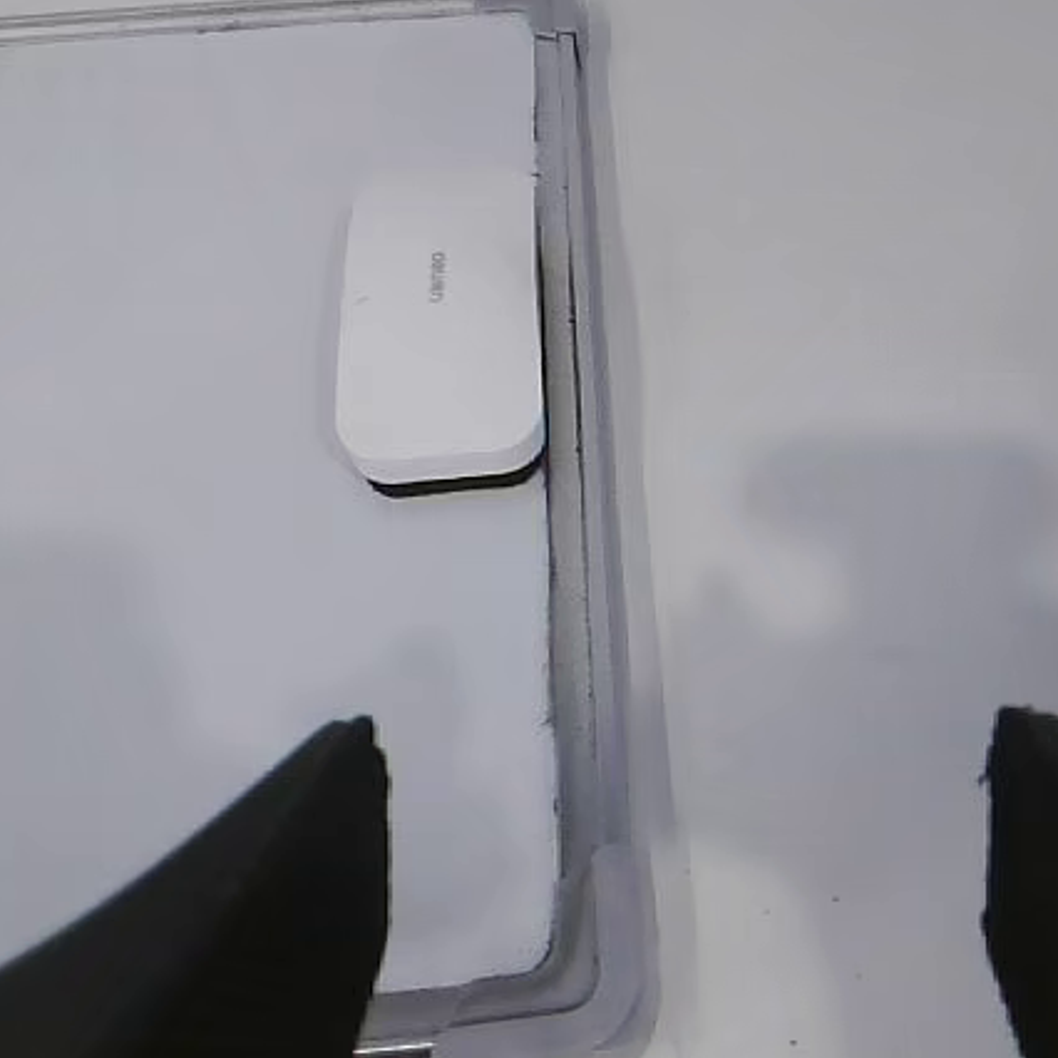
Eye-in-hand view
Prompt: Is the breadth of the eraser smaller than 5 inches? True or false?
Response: true

